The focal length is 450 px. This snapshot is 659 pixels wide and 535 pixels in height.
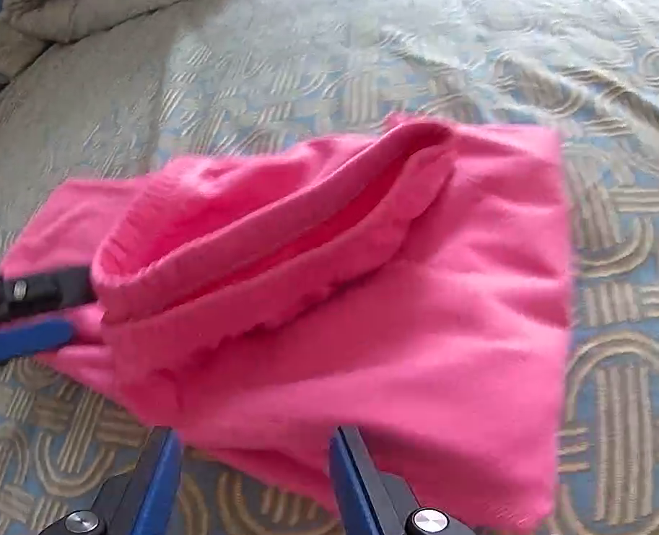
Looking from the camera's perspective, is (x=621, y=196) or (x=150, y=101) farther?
(x=150, y=101)

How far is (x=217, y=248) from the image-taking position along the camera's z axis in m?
0.168

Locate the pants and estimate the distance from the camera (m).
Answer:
[398,320], 0.168 m

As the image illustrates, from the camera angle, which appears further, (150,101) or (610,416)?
(150,101)

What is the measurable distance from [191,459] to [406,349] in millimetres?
112

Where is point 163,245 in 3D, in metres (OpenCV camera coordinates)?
(-0.080, -0.012, 0.205)

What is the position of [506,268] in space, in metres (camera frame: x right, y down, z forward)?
(0.074, -0.001, 0.174)

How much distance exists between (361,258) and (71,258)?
0.216 meters

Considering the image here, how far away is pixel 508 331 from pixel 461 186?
7.7 centimetres

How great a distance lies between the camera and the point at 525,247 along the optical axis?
6.95 inches

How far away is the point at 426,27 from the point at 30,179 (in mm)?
446

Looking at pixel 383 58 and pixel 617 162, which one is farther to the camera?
pixel 383 58

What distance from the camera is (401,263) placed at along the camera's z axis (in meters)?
0.185

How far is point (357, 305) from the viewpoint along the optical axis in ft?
0.585

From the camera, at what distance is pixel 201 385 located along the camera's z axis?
179 mm

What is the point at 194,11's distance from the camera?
585mm

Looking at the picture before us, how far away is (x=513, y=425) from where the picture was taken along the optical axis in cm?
13.0

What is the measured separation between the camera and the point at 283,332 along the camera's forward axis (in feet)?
0.597
